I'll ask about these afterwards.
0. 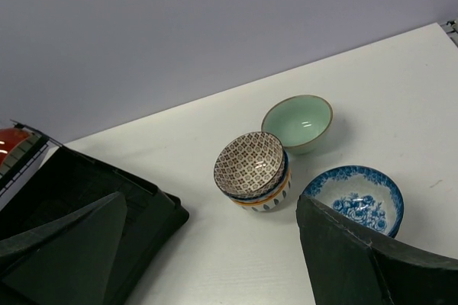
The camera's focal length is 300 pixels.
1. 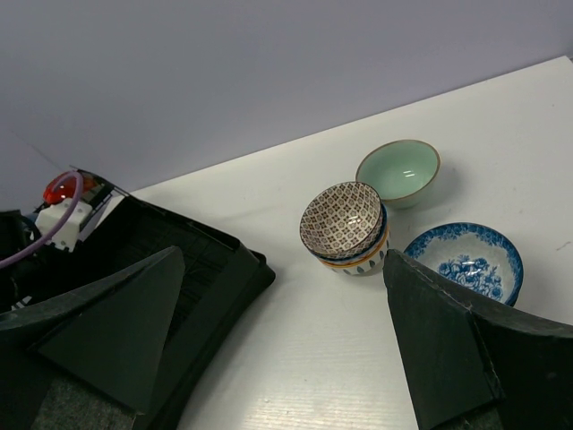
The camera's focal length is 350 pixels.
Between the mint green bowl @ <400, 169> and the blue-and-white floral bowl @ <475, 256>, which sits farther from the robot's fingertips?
the mint green bowl
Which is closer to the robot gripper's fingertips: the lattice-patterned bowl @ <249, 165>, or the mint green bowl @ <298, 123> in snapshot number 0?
the lattice-patterned bowl
